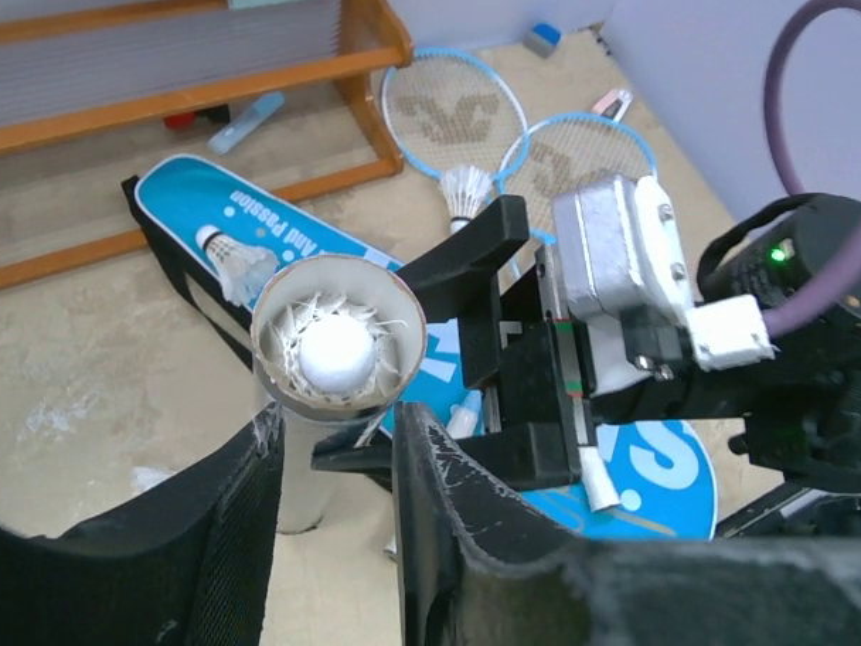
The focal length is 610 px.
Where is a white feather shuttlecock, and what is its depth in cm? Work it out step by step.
Pixel: (336, 344)
Opposite edges: (325, 293), (348, 403)
Size in pixels = sqrt((348 - 325)**2 + (403 - 293)**2) = 112 px
Real size ~ 4.5 cm
Depth = focal length * real size / size in pixels = 610 * 4.5 / 112 = 24.5 cm
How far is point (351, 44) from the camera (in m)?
0.72
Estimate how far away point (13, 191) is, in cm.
66.2
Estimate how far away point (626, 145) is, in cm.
84.3
